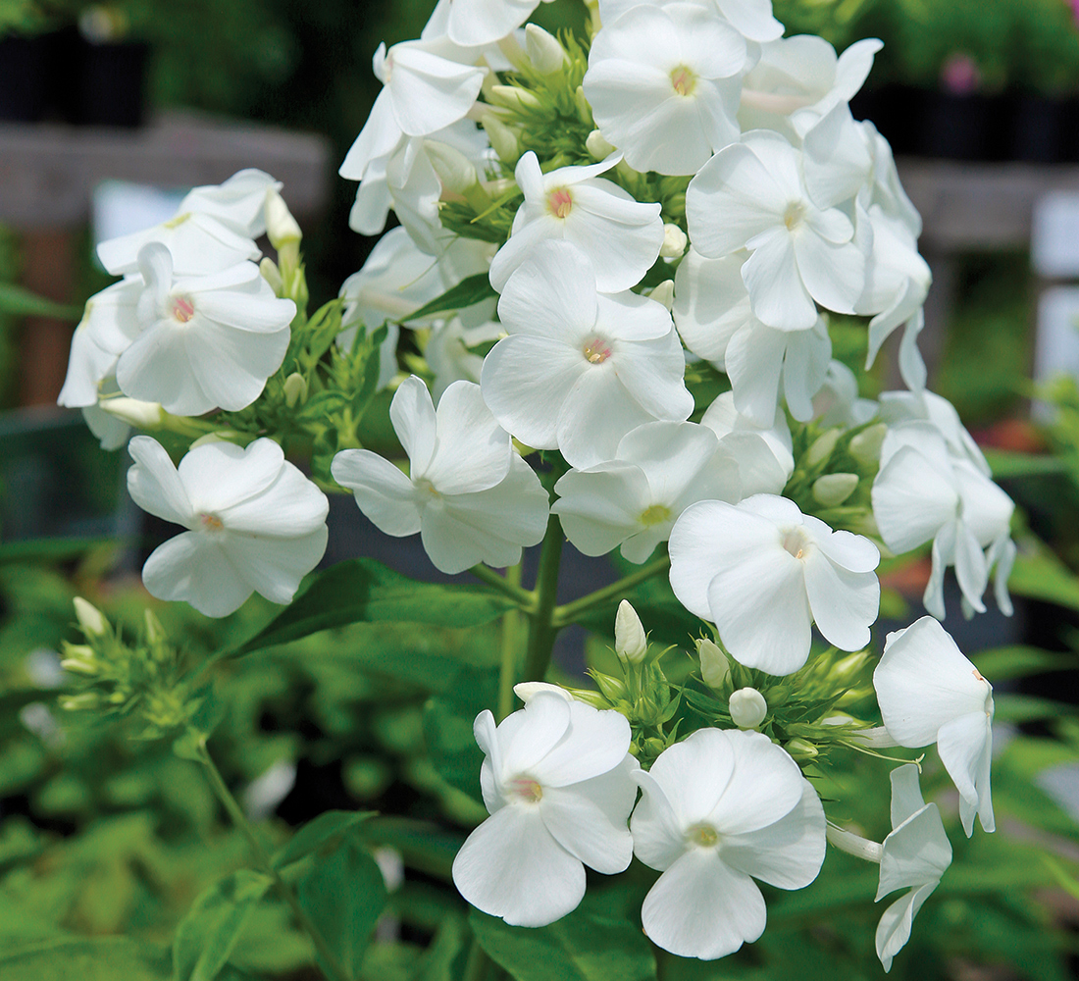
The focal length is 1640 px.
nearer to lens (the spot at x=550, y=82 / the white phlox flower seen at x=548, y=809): The white phlox flower seen at x=548, y=809.
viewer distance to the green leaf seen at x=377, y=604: 0.278 m.
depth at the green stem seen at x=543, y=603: 0.290 m.
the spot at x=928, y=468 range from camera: 0.279 m.
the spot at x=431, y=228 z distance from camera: 0.284 m.
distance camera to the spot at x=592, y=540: 0.260 m.
